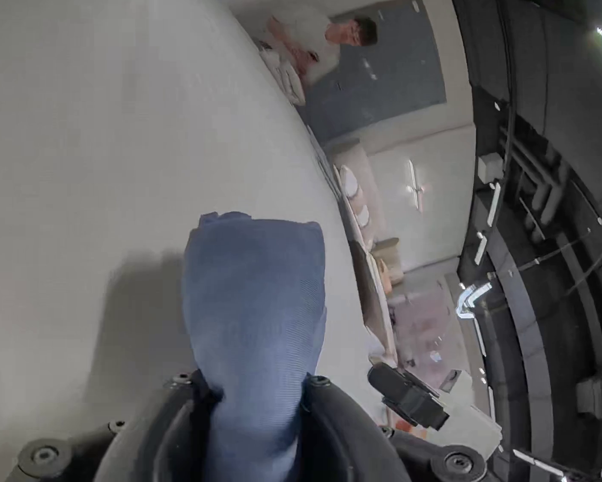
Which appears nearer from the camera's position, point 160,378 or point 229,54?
point 160,378

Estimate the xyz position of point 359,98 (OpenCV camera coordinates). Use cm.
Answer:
(75.7, -172.8, 263.5)

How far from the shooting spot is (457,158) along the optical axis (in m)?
3.324

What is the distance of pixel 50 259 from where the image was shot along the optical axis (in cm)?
7.0

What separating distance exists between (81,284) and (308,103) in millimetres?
3077

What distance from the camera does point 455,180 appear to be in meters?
3.669

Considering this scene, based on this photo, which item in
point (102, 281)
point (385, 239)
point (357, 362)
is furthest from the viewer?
point (385, 239)

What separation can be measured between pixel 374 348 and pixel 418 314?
4500 millimetres

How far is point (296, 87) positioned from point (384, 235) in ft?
13.450

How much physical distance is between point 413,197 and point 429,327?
3.935 metres

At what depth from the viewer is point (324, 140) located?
309.1cm

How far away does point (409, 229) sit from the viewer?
4.598m

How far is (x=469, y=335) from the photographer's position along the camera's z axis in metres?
4.923

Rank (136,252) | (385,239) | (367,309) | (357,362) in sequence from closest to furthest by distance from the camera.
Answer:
(136,252), (357,362), (367,309), (385,239)

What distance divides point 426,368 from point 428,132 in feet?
17.937

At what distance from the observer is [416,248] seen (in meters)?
5.118

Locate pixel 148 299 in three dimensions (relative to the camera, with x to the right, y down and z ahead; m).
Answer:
(-0.088, 0.033, 0.120)

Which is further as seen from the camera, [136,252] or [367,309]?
[367,309]

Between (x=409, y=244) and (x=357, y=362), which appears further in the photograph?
(x=409, y=244)

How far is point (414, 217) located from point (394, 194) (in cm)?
80.1

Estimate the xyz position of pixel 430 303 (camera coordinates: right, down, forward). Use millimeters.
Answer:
(3748, 1642, 6228)

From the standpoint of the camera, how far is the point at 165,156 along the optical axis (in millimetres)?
170

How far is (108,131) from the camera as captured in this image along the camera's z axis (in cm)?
11.9
